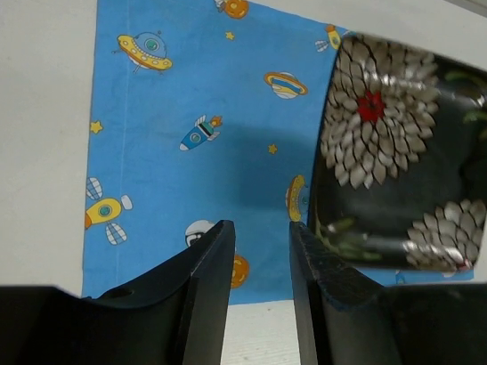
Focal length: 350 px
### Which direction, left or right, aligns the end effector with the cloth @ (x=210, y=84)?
Left.

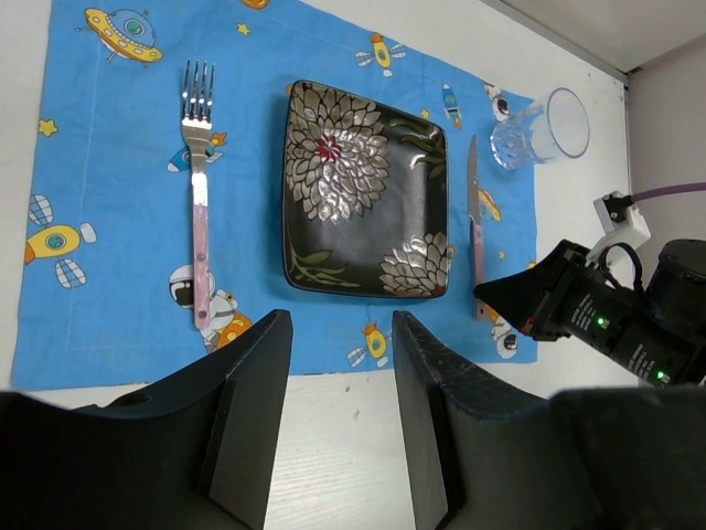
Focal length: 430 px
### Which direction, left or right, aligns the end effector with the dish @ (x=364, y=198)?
Right.

